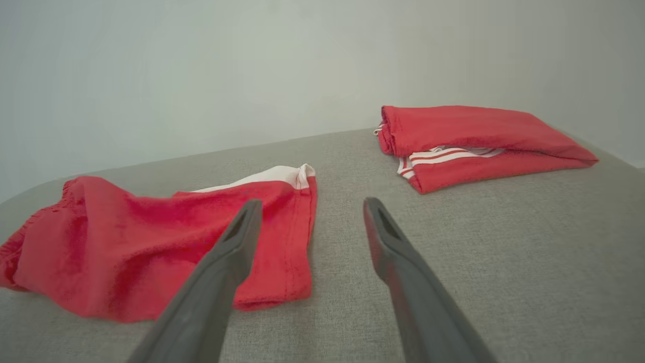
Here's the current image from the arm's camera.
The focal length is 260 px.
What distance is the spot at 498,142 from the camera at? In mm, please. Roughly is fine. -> approx. 290 millimeters
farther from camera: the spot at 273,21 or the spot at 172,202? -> the spot at 273,21
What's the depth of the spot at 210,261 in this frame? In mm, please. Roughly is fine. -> approx. 78 millimeters
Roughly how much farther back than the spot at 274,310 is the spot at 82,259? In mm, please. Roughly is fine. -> approx. 29 millimeters
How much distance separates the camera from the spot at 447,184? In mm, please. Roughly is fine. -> approx. 263 millimeters
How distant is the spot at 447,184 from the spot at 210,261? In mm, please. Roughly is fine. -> approx. 247 millimeters
